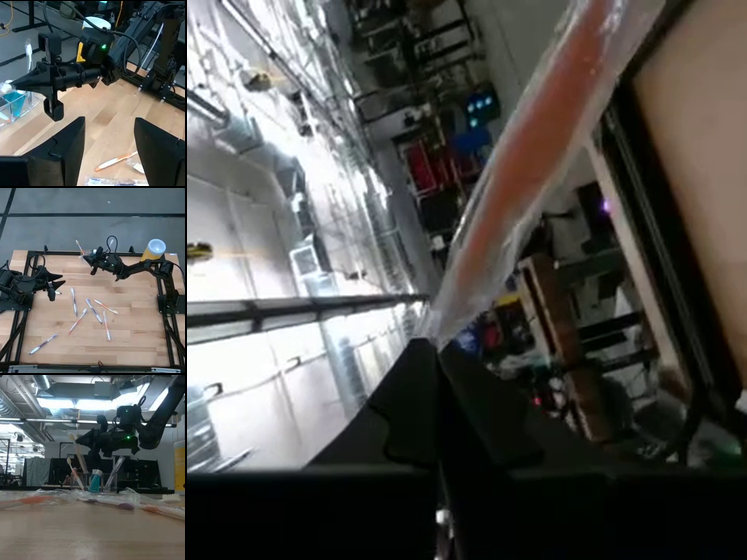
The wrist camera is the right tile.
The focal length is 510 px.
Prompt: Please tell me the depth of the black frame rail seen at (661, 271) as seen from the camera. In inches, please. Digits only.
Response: 19.4

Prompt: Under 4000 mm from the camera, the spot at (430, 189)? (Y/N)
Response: N

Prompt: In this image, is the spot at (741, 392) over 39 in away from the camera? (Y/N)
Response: N

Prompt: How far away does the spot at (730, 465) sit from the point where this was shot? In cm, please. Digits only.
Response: 45.8

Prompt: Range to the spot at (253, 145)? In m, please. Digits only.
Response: 4.858

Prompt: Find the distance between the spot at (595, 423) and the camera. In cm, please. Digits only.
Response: 170.8

